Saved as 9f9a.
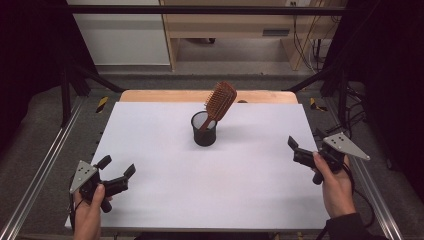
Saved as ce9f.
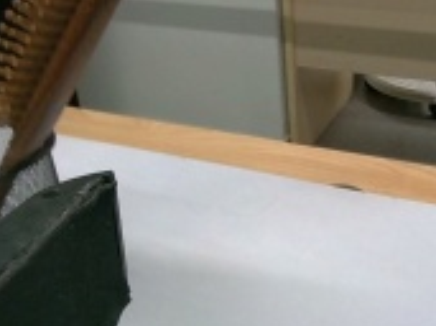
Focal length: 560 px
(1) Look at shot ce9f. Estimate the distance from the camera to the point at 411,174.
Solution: Looking through the camera, the point at 411,174 is about 0.50 metres away.
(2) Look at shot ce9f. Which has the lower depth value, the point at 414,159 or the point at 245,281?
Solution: Between the point at 414,159 and the point at 245,281, the lens is nearest to the point at 245,281.
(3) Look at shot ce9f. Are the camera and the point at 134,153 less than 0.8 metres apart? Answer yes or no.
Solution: Yes
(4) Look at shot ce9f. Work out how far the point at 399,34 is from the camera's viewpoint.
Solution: The point at 399,34 has a depth from the camera of 1.40 metres.
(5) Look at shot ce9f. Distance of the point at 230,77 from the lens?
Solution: Relative to the camera, the point at 230,77 sits at a depth of 1.69 metres.
